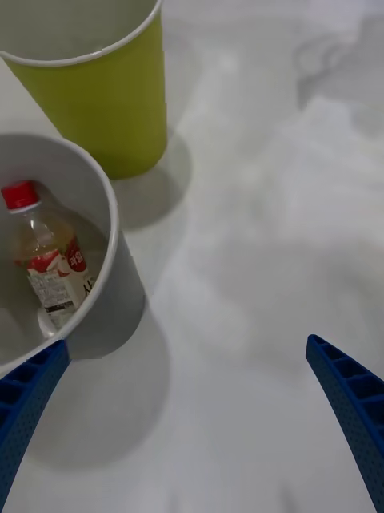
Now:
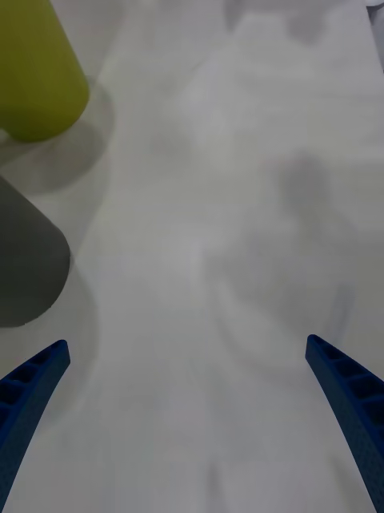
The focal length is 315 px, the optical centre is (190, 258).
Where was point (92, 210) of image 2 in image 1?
[167, 256]
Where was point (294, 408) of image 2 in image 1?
[349, 467]
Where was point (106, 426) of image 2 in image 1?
[175, 467]
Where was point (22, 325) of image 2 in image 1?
[94, 358]
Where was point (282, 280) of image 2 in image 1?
[341, 348]
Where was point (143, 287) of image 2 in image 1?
[215, 337]
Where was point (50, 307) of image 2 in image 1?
[122, 344]
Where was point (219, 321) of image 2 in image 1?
[284, 379]
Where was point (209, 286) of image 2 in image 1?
[276, 345]
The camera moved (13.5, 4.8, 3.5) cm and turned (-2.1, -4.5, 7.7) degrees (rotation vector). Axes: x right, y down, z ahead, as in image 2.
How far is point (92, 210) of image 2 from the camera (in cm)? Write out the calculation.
Same point in image 1: (167, 256)
Lens distortion: small
With the camera's turn undone = (167, 256) rotated by (2.1, 4.5, -7.7) degrees = (191, 246)
Shift in x = 191 - 92 = 99 px
Pixels from centre = 191 - 190 = 1 px
Depth = (focal length · move right - pixels from centre · move ahead) / shift = (315 · 13.5 - 1 · 3.5) / 99 = (4252.5 - 3.5) / 99 = 4249 / 99 = 42.9 cm
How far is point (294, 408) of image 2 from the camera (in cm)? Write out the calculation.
Same point in image 1: (349, 467)
Lens distortion: small
With the camera's turn undone = (349, 467) rotated by (2.1, 4.5, -7.7) degrees = (404, 435)
Shift in x = 404 - 294 = 110 px
Pixels from centre = 404 - 190 = 214 px
Depth = (focal length · move right - pixels from centre · move ahead) / shift = (315 · 13.5 - 214 · 3.5) / 110 = (4252.5 - 749) / 110 = 3503.5 / 110 = 31.9 cm
